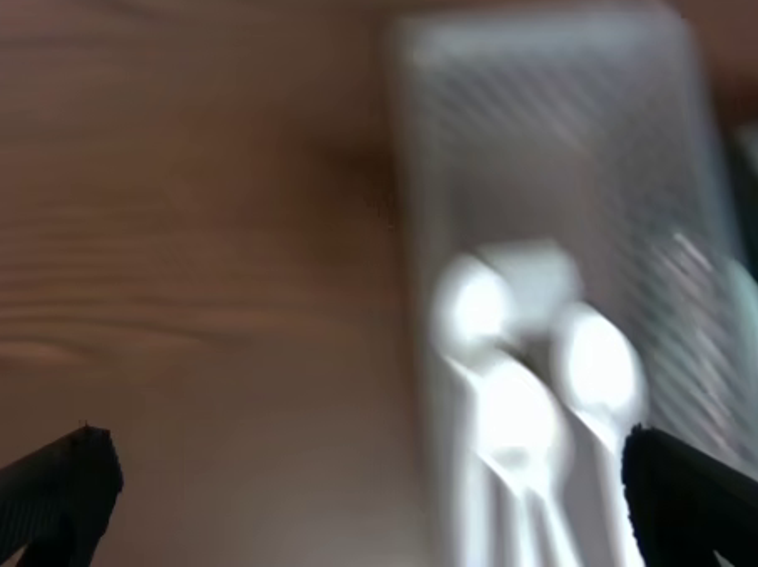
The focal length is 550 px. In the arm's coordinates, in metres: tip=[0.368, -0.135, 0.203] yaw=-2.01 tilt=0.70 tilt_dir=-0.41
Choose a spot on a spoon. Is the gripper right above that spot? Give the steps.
Spoon: pixel (596, 358)
Where the gripper would land: (372, 421)
Offset right in the picture ≈ 0.125 m
Offset up in the picture ≈ 0.035 m
Picture right, in the arm's axes = (cos(yaw), sin(yaw)) = (cos(-2.01), sin(-2.01)) = (-0.425, -0.905)
Picture up, in the arm's axes = (-sin(yaw), cos(yaw)) = (0.905, -0.425)
Move = offset right × picture right + offset up × picture up = 0.125 × (-0.425, -0.905) + 0.035 × (0.905, -0.425) = (-0.021, -0.128) m
Target = tip + move = (0.368, -0.135) + (-0.021, -0.128) = (0.347, -0.263) m
Distance to move = √((-0.021)² + (-0.128)²) = 0.130 m
Lined up (within 0.02 m)? 0.130 ≥ 0.02, so no
